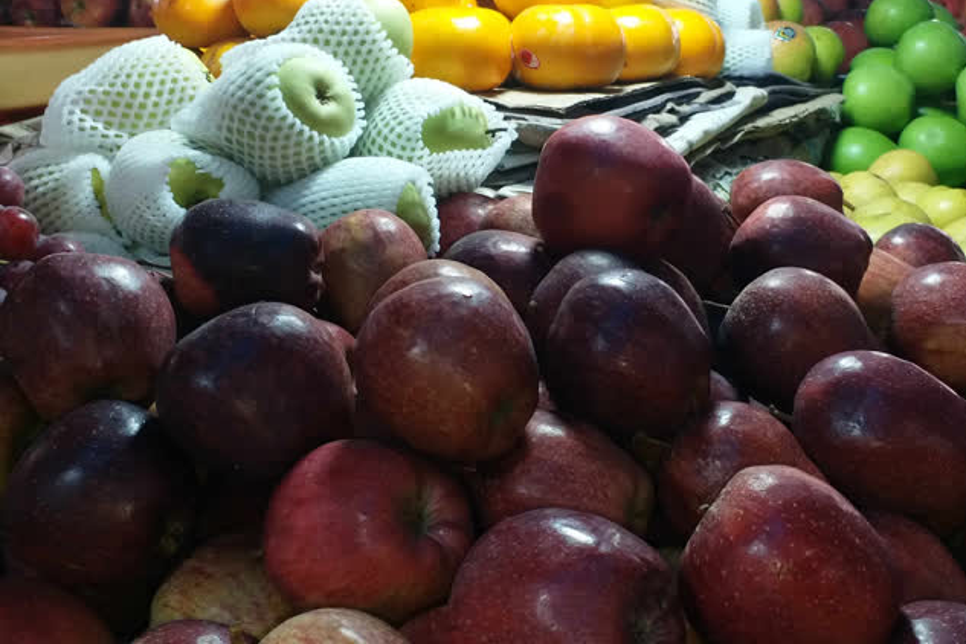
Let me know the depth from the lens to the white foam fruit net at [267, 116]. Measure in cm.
67.7
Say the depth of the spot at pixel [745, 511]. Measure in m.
0.437
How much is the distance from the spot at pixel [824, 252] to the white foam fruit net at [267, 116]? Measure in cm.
31.7
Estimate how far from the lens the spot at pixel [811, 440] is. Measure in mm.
499
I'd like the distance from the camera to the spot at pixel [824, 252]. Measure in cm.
59.7
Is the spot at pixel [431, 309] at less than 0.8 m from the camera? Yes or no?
yes
